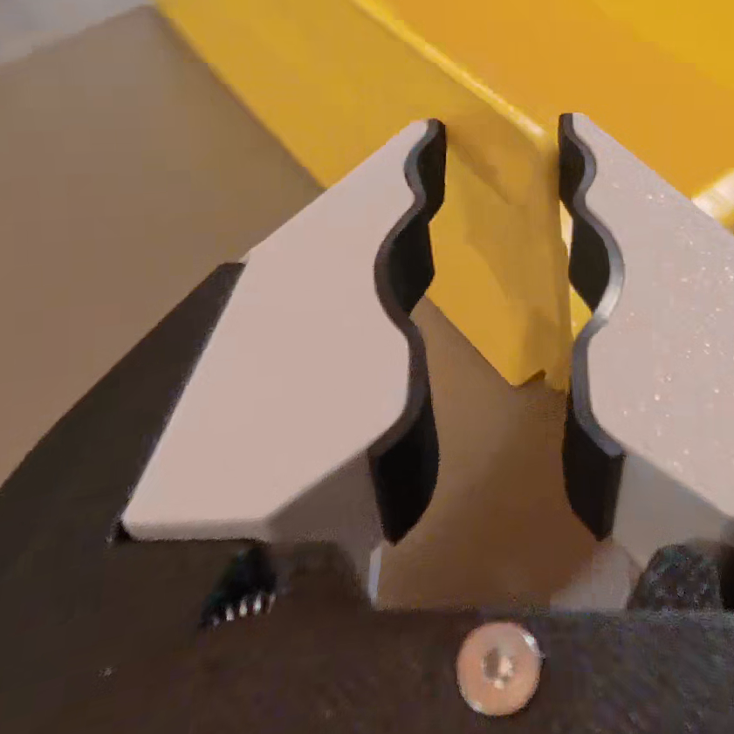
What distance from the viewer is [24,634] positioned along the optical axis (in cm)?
6.9

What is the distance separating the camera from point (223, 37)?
0.810ft

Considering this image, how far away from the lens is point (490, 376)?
21.1cm

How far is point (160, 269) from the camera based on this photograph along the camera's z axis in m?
0.24

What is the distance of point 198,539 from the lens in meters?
0.07

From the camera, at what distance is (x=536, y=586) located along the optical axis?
181 mm

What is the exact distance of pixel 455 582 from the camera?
183 millimetres

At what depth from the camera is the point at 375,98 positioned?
166 mm

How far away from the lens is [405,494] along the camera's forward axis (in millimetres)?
79
